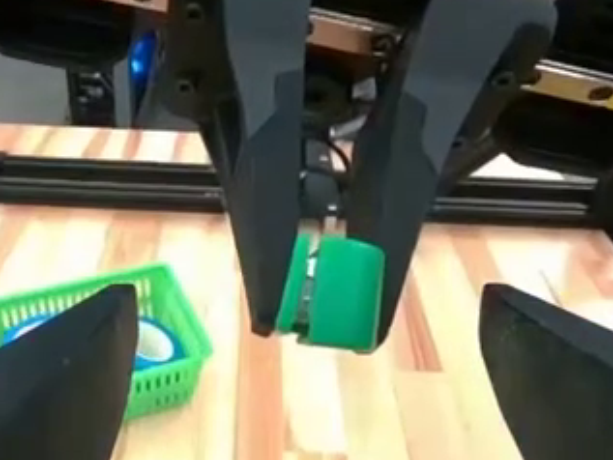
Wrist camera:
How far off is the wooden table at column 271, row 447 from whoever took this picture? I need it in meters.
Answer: roughly 0.448 m
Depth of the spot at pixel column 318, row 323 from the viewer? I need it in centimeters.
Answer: roughly 9.9 cm
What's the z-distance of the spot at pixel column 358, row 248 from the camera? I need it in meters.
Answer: roughly 0.101 m
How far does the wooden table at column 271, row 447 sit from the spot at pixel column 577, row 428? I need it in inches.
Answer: roughly 15.4 in
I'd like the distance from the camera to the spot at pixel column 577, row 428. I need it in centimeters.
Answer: roughly 8.4 cm
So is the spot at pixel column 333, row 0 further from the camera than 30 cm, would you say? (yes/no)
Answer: no
